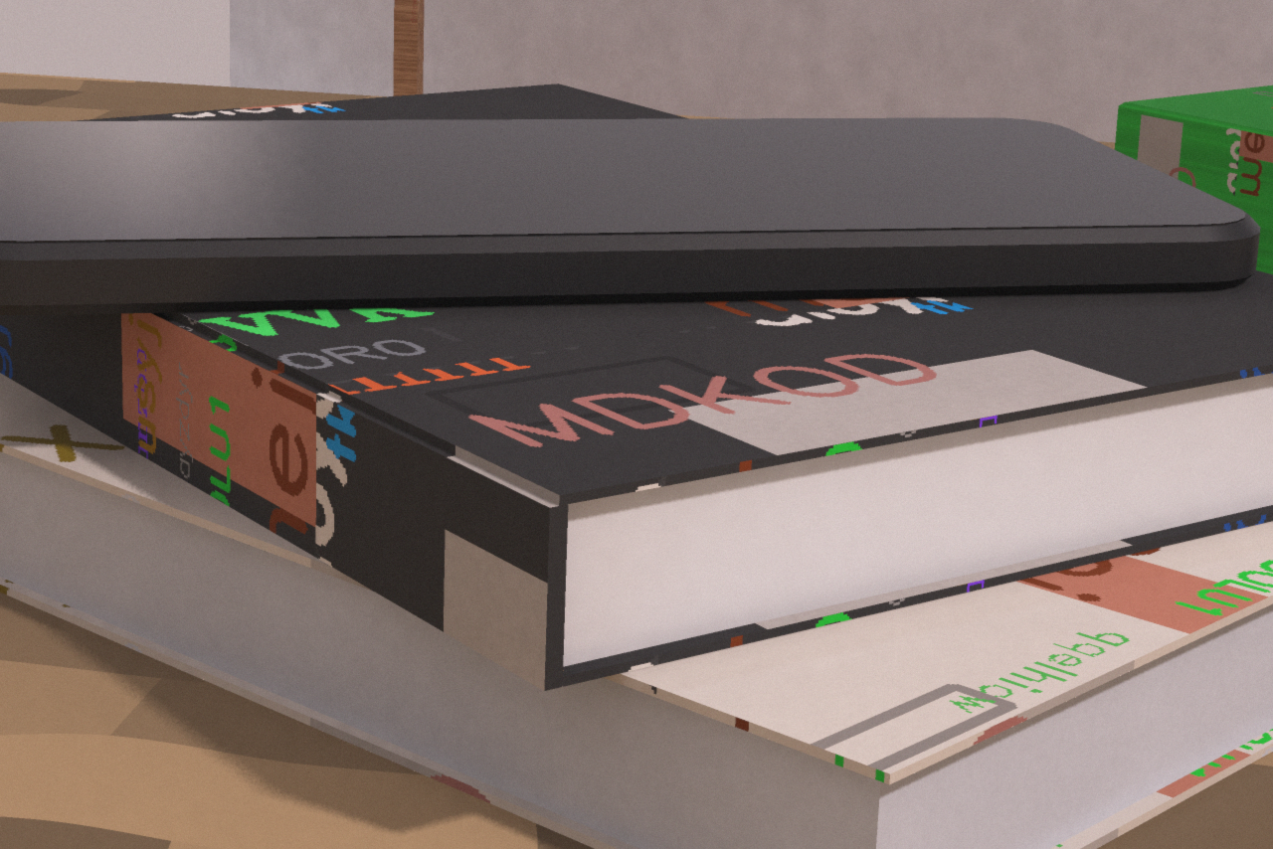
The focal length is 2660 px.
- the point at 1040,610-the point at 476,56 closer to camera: the point at 1040,610
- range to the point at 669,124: 372 mm
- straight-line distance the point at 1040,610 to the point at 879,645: 20 mm
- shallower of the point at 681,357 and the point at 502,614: the point at 502,614
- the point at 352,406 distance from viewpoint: 264 mm
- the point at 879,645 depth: 255 mm
